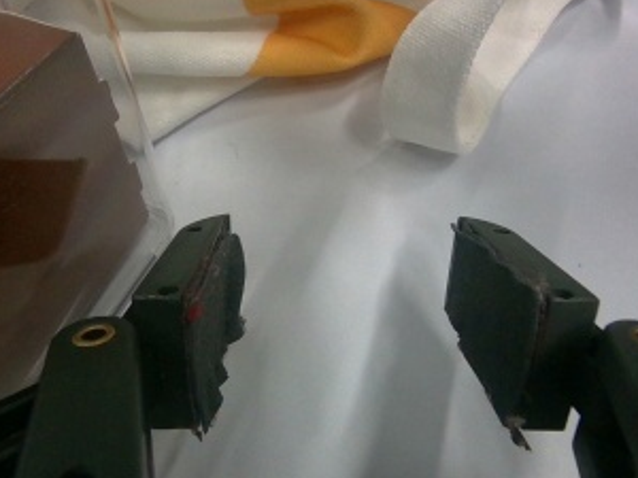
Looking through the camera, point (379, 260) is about thirteen centimetres away.
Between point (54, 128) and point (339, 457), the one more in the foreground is point (54, 128).
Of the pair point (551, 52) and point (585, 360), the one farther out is point (551, 52).
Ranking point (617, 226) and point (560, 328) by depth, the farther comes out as point (617, 226).
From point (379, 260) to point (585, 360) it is six centimetres.
